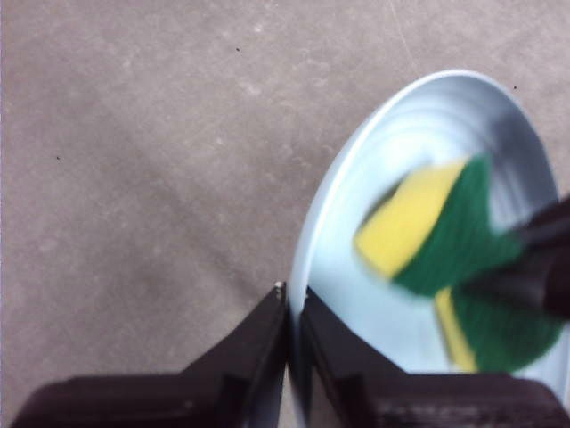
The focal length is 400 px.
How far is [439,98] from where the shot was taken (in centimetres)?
17.7

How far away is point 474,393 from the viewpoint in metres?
0.054

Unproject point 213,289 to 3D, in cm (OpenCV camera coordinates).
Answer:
(-7.2, 6.8, 36.9)

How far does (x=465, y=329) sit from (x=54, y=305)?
0.333 m

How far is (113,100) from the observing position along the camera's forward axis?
1.456 feet

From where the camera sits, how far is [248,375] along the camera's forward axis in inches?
3.05

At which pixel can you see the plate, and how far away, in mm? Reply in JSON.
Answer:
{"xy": [356, 285], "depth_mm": 161}

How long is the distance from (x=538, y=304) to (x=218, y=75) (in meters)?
0.405

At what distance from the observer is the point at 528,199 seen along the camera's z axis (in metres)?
0.215

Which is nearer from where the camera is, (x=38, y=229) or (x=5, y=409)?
(x=5, y=409)

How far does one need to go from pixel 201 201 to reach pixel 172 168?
0.161 ft

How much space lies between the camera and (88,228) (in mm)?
385

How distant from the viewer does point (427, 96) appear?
174mm

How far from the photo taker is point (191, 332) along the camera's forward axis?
0.352 meters

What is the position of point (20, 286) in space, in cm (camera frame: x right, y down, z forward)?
(-24.0, 6.4, 35.9)

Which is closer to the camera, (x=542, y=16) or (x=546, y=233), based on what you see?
(x=546, y=233)

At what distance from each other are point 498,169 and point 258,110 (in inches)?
11.91

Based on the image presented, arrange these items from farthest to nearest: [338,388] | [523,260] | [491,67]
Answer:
[491,67] > [523,260] > [338,388]
